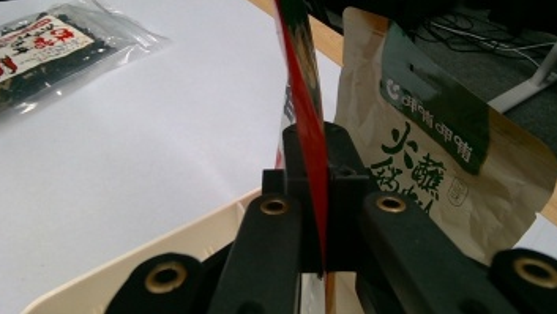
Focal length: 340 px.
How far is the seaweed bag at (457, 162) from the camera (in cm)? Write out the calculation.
True size ≈ 12.4 cm
Edge pixels: (342, 69), (531, 222)
Size in the image = √((531 − 342)² + (222 − 69)²) = 243 px
Distance = focal length × true size ÷ size in the image = 340 × 12.4 ÷ 243 = 17.3 cm
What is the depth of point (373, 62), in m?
0.193
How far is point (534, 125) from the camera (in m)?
1.338
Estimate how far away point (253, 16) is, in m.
0.516
